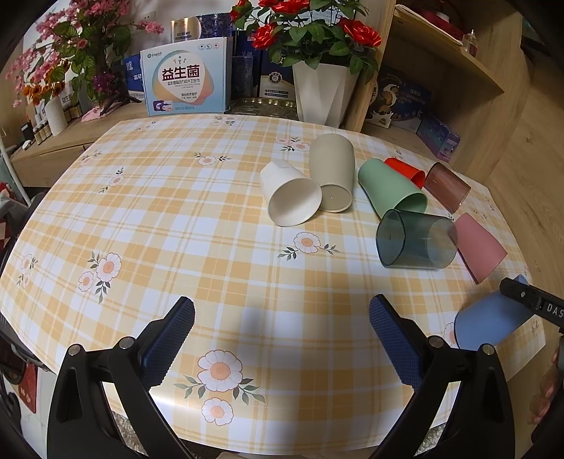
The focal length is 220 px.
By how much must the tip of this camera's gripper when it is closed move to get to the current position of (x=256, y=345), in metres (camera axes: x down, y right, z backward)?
(0.063, -0.021, -0.042)

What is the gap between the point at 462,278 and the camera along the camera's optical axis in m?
0.242

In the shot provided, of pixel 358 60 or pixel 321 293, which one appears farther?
pixel 358 60

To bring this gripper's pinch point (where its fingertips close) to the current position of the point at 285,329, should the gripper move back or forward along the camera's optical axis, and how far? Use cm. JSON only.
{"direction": "forward", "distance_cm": 5.5}

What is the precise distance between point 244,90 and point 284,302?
695mm

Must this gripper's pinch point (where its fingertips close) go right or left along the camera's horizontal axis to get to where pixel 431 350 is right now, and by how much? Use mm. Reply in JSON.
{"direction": "right", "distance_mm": 57}

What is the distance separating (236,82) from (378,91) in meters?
0.463

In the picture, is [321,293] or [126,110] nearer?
[321,293]

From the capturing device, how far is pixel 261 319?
189mm

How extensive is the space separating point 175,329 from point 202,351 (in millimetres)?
101

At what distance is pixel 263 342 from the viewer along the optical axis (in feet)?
0.576

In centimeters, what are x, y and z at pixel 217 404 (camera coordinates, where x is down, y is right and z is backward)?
(14.1, -5.2, -13.3)

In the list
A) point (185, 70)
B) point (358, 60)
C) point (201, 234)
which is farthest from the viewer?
point (185, 70)

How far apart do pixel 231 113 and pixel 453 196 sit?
589mm

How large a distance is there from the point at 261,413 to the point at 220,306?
0.350 feet

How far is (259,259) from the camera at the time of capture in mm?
230

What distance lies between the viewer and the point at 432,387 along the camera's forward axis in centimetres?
4.1

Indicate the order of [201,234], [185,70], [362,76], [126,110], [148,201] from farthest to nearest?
[126,110], [185,70], [362,76], [148,201], [201,234]

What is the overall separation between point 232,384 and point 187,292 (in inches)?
3.85

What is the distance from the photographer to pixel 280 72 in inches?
23.15

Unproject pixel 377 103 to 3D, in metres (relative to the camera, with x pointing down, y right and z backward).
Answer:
(-0.436, 0.324, -0.575)

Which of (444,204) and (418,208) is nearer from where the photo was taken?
(418,208)

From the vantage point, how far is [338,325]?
192mm

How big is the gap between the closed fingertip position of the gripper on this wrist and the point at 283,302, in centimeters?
7.8

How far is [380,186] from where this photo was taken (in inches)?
10.54

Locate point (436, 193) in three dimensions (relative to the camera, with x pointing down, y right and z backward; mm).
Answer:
(-83, 318, -352)

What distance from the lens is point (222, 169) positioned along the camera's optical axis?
0.322 metres
